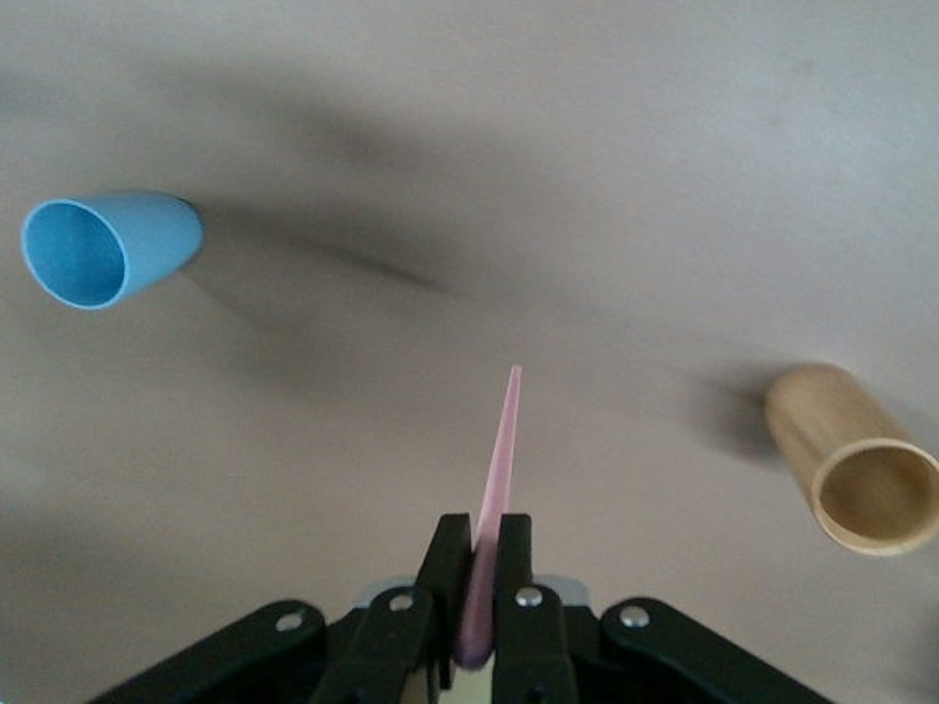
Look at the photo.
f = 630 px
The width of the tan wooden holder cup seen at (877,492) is 75 mm.
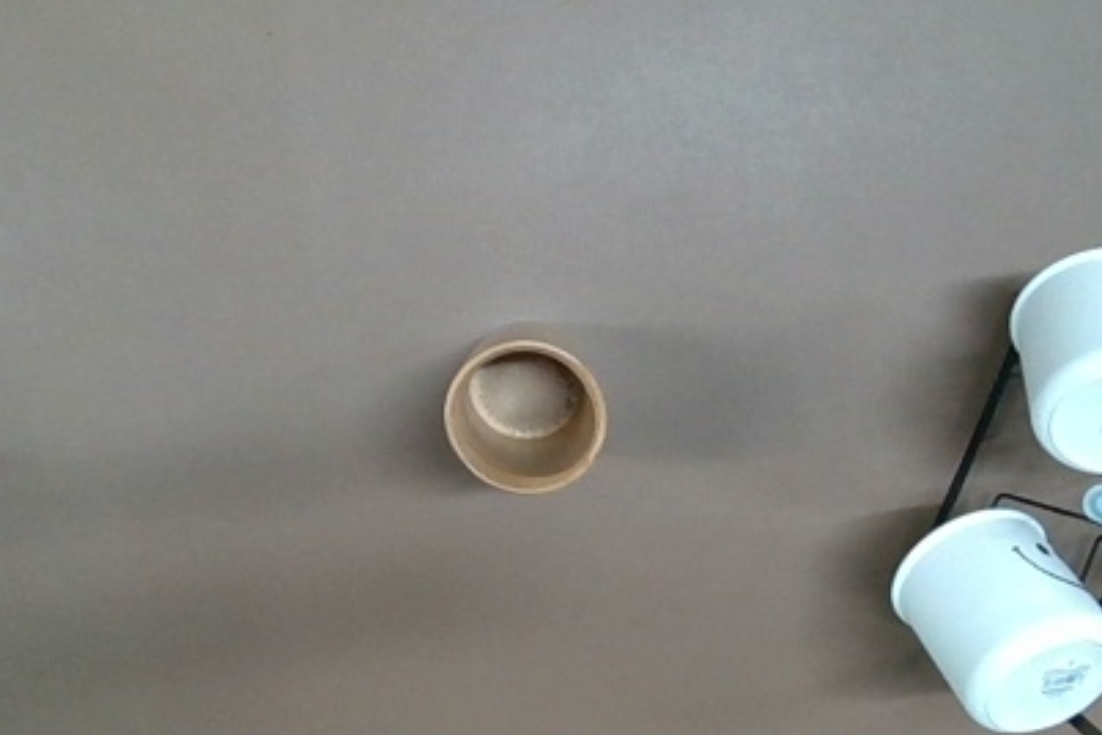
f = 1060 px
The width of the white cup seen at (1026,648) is 83 mm.
